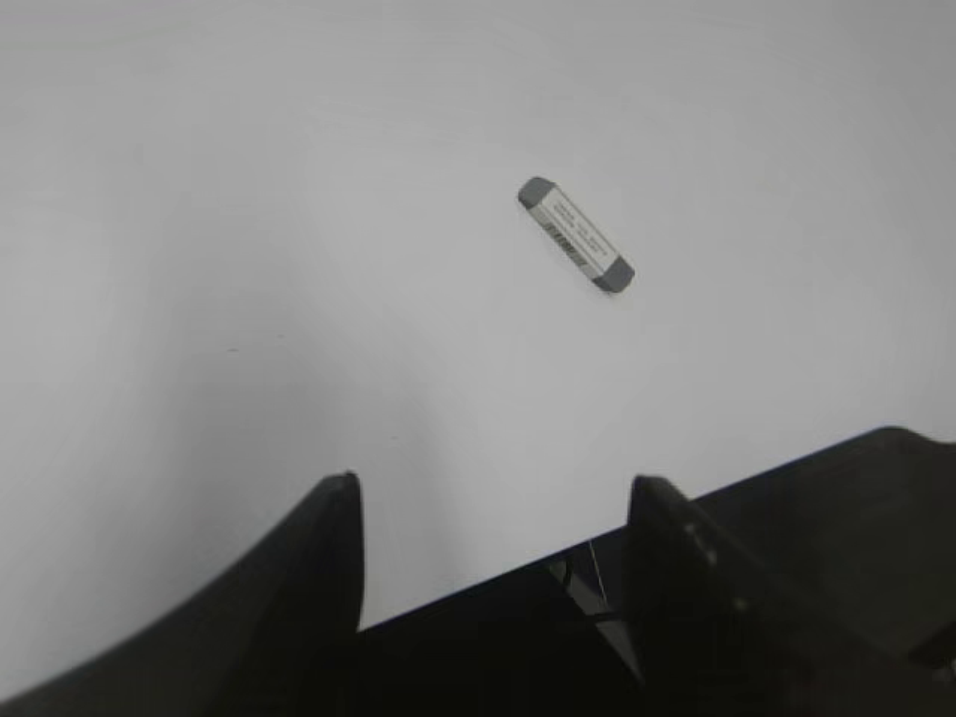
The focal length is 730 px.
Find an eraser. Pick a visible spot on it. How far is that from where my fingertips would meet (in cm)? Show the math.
Where the fingertips would meet: pixel (492, 525), depth ≈ 12.0 cm
Eraser: pixel (542, 197), depth ≈ 32.8 cm
Forward = object depth - fingertip depth = 32.8 - 12.0 = 20.8 cm
Right of the fingertips ≈ 2.6 cm
Down from the fingertips ≈ -9.2 cm
Straight-line distance = √(forward² + right² + down²) = √(20.8² + 2.6² + (-9.2)²) = 22.9 cm
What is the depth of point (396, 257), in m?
0.31
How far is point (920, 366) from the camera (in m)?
0.42
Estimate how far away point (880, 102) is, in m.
0.43
